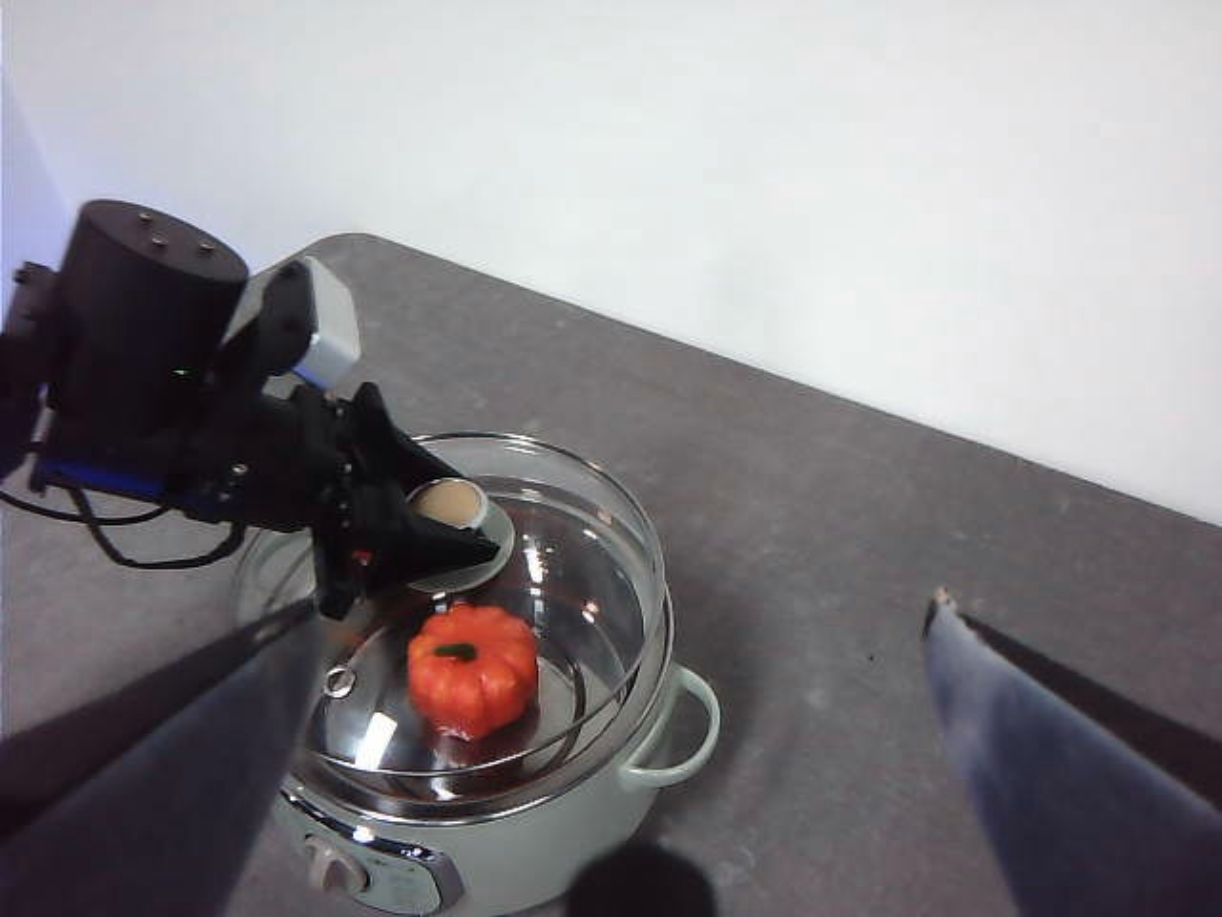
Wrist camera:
Can I get the width of the orange pumpkin at pixel <472, 663>, in millimeters? Leave out the unit. -> 75
Which sits closer to the camera, the orange pumpkin at pixel <472, 663> or the pot at pixel <413, 820>, in this frame? -> pot
For this image, determine the depth of the lid at pixel <579, 577>. In millimeters, please. Leave out the unit. -> 573
